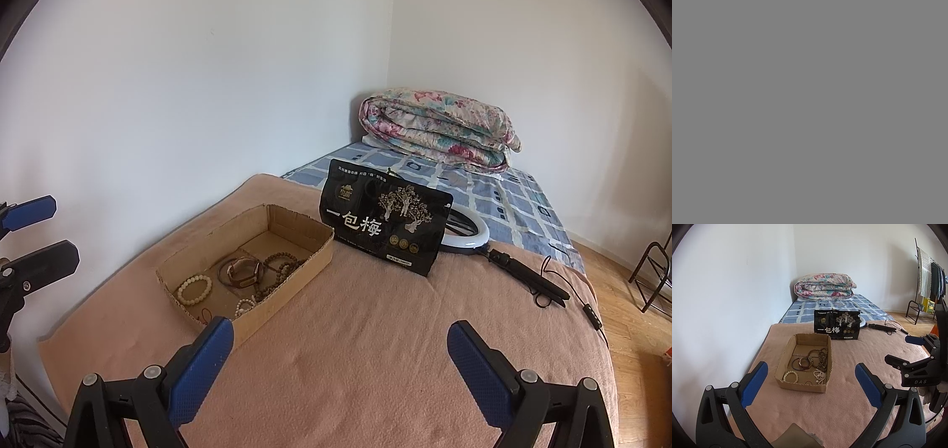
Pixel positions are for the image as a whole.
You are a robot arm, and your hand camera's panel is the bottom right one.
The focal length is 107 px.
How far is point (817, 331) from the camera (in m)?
0.54
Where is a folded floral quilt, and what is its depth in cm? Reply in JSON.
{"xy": [823, 287], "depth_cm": 115.5}
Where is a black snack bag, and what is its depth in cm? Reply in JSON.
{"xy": [836, 327], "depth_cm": 52.5}
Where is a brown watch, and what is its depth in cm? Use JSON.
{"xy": [805, 362], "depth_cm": 42.0}
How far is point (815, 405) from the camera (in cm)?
27.0
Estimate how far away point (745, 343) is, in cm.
41.5
